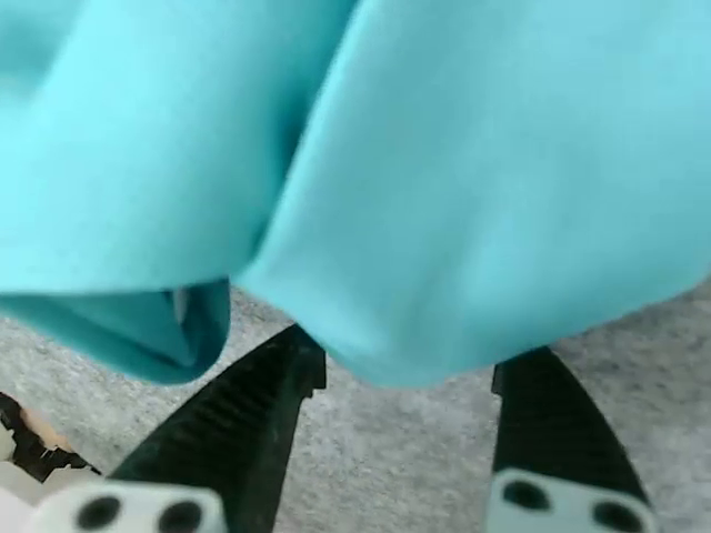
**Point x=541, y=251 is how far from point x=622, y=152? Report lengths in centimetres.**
2.0 centimetres.

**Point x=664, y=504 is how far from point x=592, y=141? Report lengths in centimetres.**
10.6 centimetres.

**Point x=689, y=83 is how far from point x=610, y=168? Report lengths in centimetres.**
1.5 centimetres.

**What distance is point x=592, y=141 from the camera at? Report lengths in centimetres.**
7.6 centimetres.

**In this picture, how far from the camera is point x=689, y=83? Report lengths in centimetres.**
6.8 centimetres.

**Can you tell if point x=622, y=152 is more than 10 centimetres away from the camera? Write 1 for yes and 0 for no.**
0

